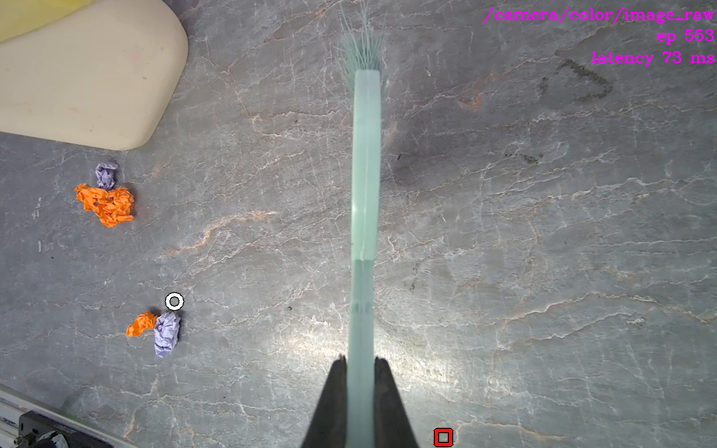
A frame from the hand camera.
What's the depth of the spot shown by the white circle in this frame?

34.7 cm

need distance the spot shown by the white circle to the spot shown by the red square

33.5 cm

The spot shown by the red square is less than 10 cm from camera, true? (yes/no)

No

